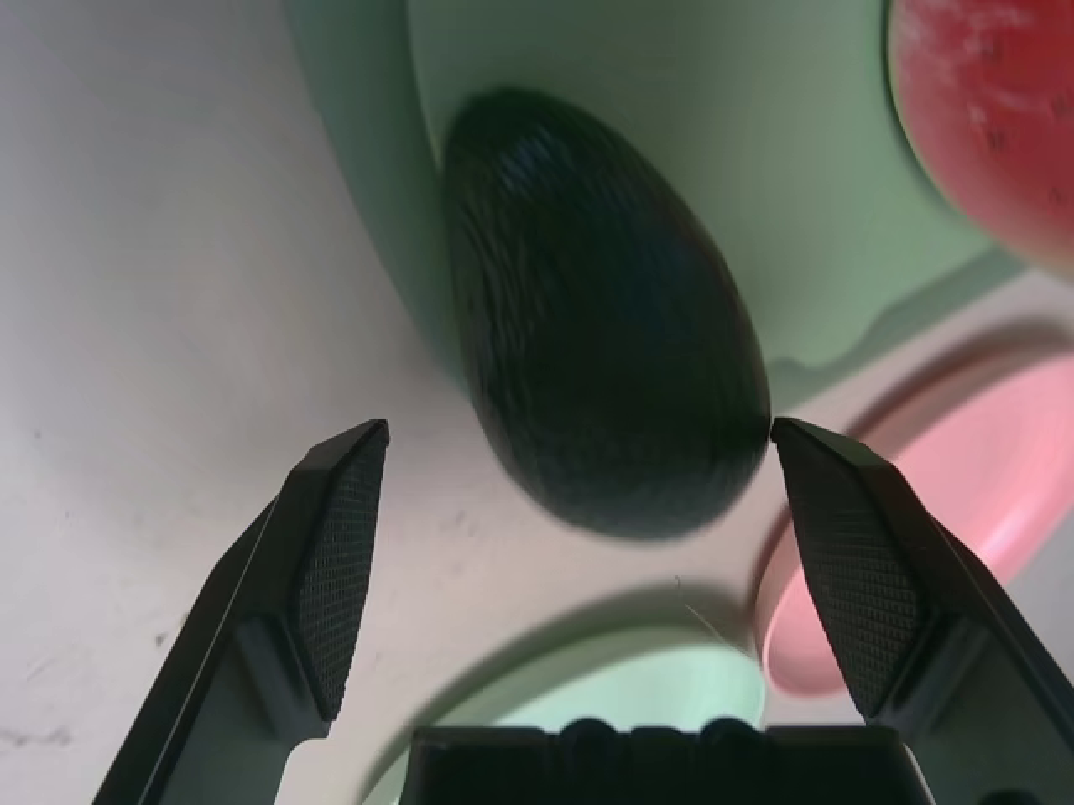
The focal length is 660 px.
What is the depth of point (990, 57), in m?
0.130
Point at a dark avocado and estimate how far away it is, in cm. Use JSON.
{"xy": [613, 356], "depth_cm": 10.7}
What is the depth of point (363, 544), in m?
0.111
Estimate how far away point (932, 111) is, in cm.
14.5
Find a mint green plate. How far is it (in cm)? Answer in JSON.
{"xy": [755, 101], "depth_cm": 14.9}
